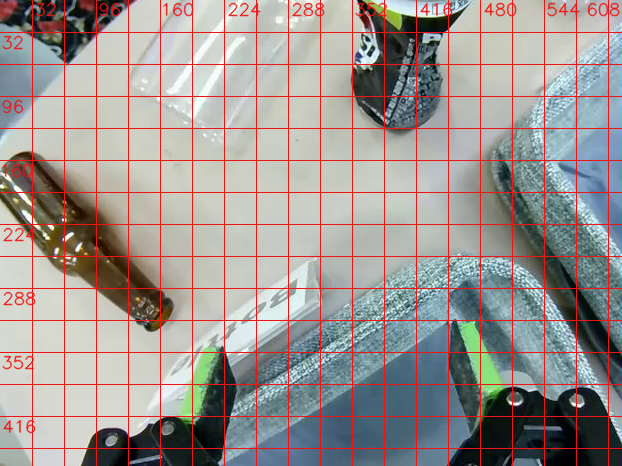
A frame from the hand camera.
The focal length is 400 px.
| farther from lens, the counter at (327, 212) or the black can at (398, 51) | the counter |
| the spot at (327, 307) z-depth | 0.245m |
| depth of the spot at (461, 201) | 0.239m |
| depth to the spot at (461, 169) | 0.241m |
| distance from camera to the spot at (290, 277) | 0.237m |
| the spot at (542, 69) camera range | 0.237m |
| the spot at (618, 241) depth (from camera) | 0.206m |
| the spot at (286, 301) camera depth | 0.199m |
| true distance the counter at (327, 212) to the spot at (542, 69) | 0.187m |
